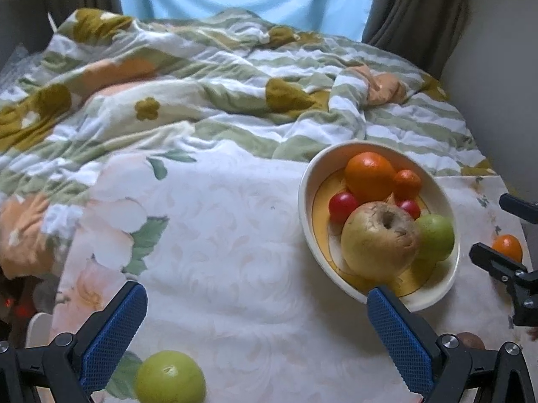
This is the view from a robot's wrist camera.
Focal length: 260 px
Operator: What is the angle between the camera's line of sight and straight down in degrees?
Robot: 33°
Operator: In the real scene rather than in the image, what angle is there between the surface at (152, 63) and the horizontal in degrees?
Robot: 70°
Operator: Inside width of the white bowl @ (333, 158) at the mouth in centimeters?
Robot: 19 centimeters
